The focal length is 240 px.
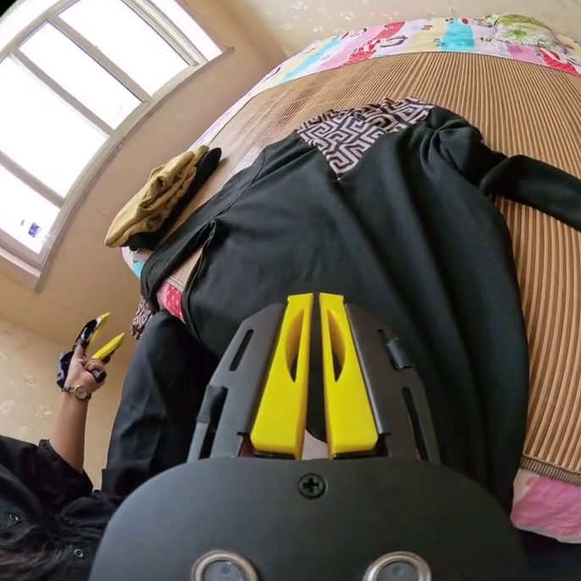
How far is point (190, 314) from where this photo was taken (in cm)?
37.3

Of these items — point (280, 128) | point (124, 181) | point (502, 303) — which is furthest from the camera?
point (124, 181)

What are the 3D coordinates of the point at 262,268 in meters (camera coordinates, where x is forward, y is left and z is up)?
(0.313, 0.038, 0.029)

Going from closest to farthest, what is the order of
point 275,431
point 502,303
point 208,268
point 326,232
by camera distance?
point 275,431 → point 502,303 → point 326,232 → point 208,268

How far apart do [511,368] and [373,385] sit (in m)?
0.16

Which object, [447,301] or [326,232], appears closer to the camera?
[447,301]

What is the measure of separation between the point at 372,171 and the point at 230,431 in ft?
1.06

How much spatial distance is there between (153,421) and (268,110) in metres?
0.93

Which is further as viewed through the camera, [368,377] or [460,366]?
[460,366]

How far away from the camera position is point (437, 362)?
0.17 metres

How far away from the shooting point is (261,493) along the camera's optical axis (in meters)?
0.04

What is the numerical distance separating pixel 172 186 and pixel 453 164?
0.65 meters

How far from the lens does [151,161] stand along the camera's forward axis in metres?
1.24

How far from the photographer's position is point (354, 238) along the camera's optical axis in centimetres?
25.5

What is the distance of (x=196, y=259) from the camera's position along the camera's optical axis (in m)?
0.44

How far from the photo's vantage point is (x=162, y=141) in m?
1.24

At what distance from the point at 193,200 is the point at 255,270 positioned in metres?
0.45

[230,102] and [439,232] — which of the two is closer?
[439,232]

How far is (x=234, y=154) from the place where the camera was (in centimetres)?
63.2

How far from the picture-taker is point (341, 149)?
33.3 cm

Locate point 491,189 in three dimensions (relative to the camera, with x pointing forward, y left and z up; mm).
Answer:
(191, -220, 118)

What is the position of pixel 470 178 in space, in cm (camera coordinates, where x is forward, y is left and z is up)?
(20.1, -19.8, 13.0)

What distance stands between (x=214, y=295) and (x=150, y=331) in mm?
208
